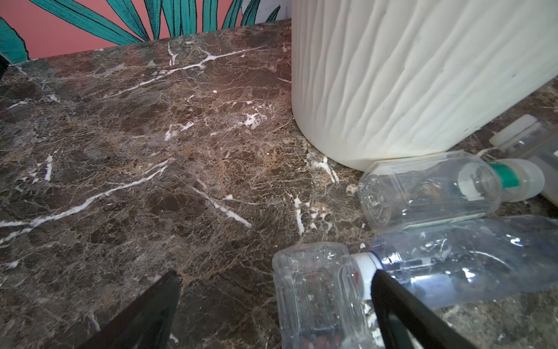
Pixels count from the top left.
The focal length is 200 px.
In this shot, the vertical image direction of the white cap at pixel (367, 263) with respect to the bottle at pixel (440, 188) is down.
Relative to the gripper, the white cap at pixel (367, 263) is on the right.
On the horizontal axis of the image, the bottle is positioned relative to the gripper on the right.
